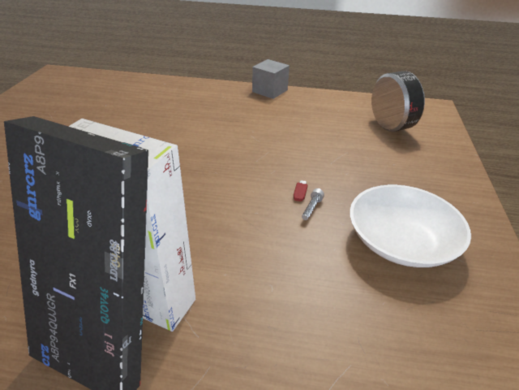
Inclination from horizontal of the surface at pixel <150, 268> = 90°
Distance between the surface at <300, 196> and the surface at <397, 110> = 0.218 m
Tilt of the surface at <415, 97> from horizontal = 57°
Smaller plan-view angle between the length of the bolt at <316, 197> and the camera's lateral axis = 65°
